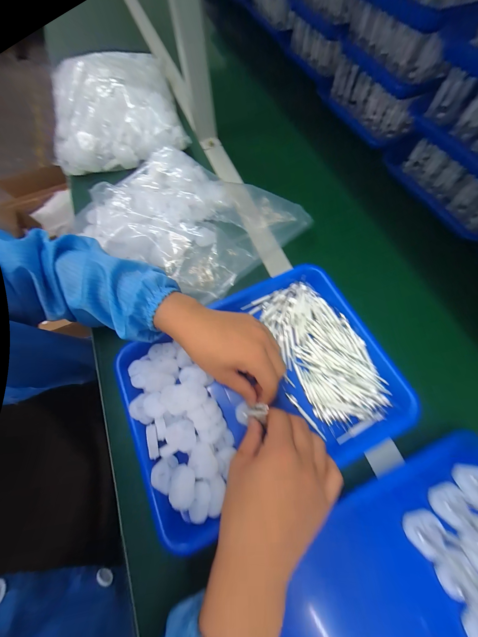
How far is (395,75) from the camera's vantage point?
417 millimetres

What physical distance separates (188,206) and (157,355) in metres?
0.26

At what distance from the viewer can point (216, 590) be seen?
0.17 metres

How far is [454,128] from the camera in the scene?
0.35m

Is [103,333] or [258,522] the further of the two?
[103,333]

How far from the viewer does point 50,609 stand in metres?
0.21

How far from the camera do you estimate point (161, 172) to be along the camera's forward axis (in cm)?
41.3

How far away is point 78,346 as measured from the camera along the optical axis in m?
0.37

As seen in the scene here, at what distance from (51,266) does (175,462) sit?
27.9 centimetres

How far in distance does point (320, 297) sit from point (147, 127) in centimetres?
45.3

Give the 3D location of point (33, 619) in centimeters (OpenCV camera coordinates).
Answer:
(-17.3, 25.4, 19.4)

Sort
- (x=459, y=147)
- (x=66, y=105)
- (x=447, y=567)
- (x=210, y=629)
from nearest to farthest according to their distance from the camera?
(x=210, y=629)
(x=447, y=567)
(x=459, y=147)
(x=66, y=105)

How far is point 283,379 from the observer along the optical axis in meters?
0.31

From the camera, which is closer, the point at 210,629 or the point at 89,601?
the point at 210,629

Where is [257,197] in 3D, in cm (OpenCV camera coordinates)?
(3.3, -21.2, 40.3)

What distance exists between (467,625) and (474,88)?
2.171 feet

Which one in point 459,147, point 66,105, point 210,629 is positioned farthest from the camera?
point 66,105

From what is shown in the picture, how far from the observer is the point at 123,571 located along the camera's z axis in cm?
29.5

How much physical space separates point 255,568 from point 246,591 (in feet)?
0.05

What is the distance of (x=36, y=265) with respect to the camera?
264 millimetres

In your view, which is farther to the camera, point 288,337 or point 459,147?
point 459,147

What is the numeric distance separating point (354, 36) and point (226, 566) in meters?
0.85

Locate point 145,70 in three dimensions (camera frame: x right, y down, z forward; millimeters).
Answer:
(-198, -526, 488)
